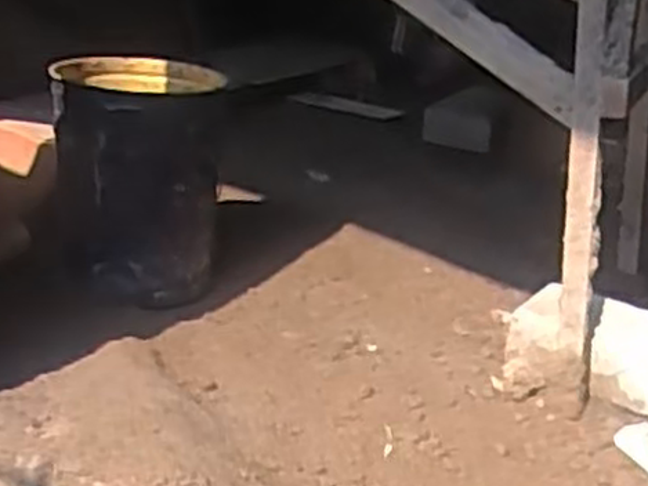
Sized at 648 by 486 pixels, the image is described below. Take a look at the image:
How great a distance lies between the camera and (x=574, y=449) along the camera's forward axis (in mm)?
1376

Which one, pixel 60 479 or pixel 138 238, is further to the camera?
pixel 138 238

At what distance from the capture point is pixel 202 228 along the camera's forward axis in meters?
1.64

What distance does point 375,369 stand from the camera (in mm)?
1521

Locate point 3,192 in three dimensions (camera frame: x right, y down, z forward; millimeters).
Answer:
(-631, -99, 1891)

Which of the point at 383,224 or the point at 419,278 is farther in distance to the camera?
the point at 383,224

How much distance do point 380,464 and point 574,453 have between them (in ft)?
0.98

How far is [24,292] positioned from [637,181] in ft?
3.68

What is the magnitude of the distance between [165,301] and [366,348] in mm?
346

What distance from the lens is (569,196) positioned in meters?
1.37

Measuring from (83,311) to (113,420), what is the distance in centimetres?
50.4

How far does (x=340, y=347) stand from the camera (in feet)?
5.17

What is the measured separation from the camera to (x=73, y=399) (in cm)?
119.4

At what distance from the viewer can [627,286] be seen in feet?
6.76

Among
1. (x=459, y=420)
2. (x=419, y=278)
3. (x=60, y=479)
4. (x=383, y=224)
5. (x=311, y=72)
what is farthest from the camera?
(x=311, y=72)

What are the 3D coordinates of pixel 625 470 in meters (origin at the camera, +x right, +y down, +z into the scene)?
(0.414, 0.313, 1.333)

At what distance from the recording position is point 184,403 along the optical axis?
128.0 cm

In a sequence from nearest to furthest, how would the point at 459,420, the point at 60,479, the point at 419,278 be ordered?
the point at 60,479 < the point at 459,420 < the point at 419,278

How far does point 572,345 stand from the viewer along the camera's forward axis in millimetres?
1424

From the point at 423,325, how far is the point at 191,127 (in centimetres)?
53.4

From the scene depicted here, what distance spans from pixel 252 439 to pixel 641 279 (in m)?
1.15

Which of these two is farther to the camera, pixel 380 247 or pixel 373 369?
pixel 380 247

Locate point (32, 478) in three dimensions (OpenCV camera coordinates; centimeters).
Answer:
(-31.3, 25.3, 103.5)
